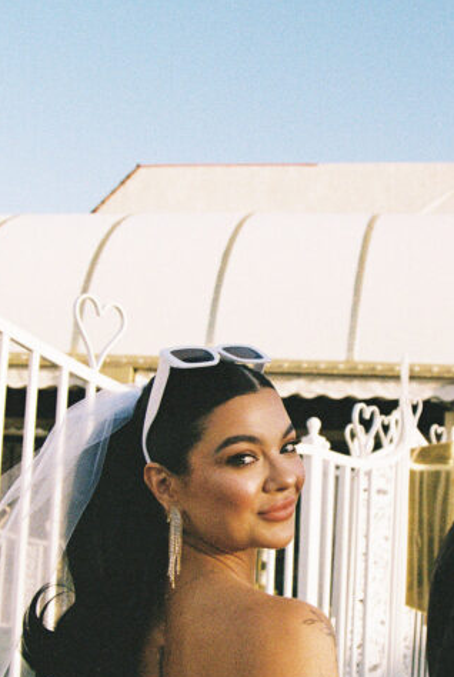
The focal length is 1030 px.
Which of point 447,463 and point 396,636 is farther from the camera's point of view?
point 447,463

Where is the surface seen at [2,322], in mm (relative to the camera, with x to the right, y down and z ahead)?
(-625, -42, 2972)

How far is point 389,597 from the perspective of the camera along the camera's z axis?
5.10 meters

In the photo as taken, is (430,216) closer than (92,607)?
No

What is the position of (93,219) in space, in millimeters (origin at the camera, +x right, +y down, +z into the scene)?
(-1324, -1184, 10652)

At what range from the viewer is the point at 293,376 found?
9.01 metres

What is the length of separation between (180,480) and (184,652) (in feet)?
0.89

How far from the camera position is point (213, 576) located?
159 centimetres

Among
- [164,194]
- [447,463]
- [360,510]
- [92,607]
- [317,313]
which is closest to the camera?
[92,607]

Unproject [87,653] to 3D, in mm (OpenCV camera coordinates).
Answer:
(-234, 530, 1725)

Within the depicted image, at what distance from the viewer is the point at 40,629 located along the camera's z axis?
1.86 meters

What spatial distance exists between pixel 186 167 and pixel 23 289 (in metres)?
24.7

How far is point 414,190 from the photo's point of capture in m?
33.1

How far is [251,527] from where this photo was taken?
63.1 inches

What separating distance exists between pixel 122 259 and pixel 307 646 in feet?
28.5

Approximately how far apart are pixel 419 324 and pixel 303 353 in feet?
3.40

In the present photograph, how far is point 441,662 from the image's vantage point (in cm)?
211

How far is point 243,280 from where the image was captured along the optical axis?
9.47m

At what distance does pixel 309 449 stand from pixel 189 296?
5496 mm

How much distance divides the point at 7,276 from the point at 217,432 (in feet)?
29.1

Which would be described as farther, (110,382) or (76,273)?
(76,273)

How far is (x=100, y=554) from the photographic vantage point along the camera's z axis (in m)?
1.79

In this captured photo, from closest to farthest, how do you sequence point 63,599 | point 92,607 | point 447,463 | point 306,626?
point 306,626 → point 92,607 → point 63,599 → point 447,463
